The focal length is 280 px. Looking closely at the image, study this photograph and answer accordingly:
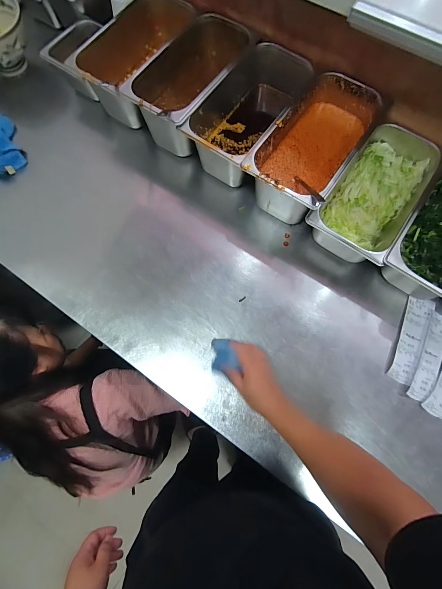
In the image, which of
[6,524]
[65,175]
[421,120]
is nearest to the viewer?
[421,120]

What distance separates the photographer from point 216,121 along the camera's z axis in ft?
2.17

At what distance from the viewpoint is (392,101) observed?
22.35 inches

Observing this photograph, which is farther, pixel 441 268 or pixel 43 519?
pixel 43 519

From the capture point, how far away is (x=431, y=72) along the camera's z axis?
0.52 meters

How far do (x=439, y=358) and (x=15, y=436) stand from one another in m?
0.90

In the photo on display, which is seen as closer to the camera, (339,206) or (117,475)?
(339,206)

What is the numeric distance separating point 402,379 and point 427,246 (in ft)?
0.97

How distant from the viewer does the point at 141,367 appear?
58.5 centimetres

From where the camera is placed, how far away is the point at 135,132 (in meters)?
0.77

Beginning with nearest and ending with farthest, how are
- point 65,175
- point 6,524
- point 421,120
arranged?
point 421,120 → point 65,175 → point 6,524

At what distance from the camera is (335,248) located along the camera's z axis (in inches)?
24.60

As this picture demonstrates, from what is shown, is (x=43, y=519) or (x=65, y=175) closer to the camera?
(x=65, y=175)

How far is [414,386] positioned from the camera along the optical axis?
0.56 metres

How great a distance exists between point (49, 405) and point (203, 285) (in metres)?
0.44

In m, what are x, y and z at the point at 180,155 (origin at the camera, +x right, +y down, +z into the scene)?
(-0.103, -0.353, 0.715)

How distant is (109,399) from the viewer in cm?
66.7

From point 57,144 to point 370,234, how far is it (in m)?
0.86

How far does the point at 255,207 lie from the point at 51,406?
66.2 cm

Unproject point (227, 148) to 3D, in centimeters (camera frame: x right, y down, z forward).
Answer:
(1.5, -34.3, 66.1)

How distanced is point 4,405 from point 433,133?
1.04 meters

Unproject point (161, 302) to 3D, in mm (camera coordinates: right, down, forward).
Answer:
(-133, 17, 630)

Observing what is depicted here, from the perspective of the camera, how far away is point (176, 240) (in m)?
0.67
